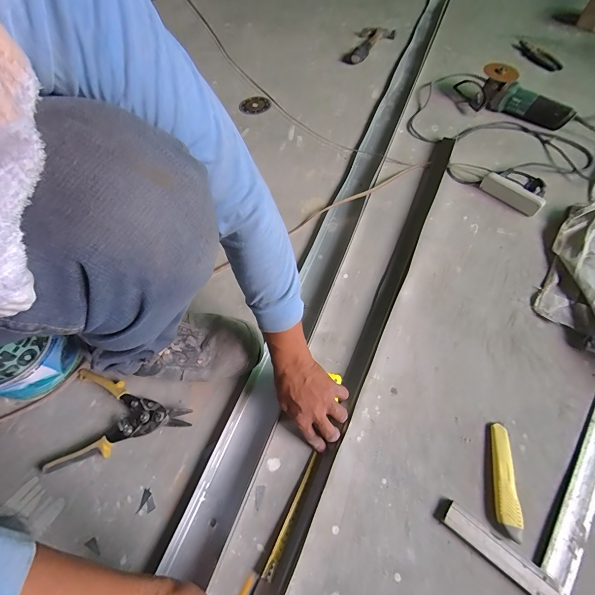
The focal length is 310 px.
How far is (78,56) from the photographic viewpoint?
179mm

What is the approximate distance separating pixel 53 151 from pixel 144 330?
15.9 cm

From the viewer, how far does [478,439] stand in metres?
0.51

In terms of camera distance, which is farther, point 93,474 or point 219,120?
point 93,474

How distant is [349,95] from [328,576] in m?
1.22

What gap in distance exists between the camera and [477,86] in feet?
3.08

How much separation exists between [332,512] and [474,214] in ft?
2.32

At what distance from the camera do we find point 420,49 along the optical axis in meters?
1.17

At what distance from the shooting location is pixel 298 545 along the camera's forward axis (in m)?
0.45

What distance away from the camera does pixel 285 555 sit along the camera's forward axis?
0.44 m

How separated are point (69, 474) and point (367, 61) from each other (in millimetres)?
1455

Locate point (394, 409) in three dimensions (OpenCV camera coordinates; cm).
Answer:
(16.8, 19.4, 53.8)

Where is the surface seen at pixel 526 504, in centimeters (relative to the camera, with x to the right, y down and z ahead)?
(34.2, 30.9, 46.2)

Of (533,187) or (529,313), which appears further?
(533,187)

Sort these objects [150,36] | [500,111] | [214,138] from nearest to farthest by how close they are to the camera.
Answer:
[150,36] → [214,138] → [500,111]

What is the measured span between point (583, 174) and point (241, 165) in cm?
100.1

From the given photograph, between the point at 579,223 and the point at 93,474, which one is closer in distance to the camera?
the point at 93,474

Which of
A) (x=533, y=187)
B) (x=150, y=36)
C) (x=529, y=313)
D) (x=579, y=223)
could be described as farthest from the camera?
(x=533, y=187)

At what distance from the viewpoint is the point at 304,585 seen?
0.42 meters

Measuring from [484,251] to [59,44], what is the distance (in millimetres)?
782

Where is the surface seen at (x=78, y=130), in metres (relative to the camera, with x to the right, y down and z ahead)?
(-0.116, -0.088, 0.164)

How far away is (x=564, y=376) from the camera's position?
55.6 cm

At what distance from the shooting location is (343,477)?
1.598 feet
